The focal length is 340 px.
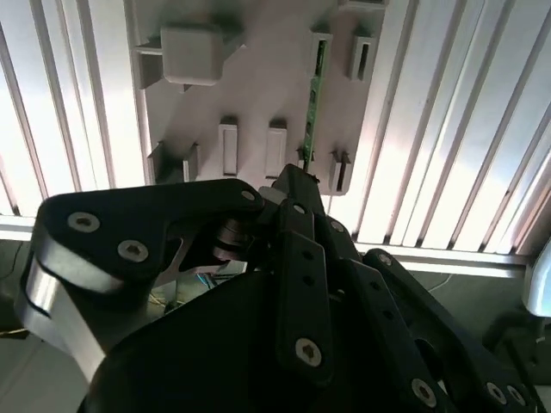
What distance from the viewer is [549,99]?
0.322 m

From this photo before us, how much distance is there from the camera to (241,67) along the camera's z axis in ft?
0.997

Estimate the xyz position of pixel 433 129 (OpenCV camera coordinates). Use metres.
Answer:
(0.159, -0.074, 0.339)

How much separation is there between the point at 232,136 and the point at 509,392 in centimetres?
28.6

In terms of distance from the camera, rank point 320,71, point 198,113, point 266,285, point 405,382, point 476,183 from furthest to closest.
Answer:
point 476,183 > point 198,113 > point 320,71 > point 266,285 > point 405,382

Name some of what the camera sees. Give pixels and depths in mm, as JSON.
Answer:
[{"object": "brushed bare-metal bracket", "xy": [52, 293], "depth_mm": 72}]

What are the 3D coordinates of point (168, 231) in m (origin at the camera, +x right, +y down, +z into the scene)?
(-0.028, 0.007, 0.089)

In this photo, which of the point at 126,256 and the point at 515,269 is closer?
the point at 126,256

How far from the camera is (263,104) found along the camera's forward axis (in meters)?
0.320

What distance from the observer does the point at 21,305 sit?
0.081m

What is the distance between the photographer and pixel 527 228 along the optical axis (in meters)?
0.398

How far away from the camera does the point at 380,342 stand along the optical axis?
76 mm

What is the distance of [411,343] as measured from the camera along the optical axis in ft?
0.261

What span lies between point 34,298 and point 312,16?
28.6 cm

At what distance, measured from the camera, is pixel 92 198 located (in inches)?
3.22

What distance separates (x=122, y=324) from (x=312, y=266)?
0.047 metres

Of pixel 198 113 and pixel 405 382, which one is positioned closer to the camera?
pixel 405 382

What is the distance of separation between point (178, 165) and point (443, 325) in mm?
303
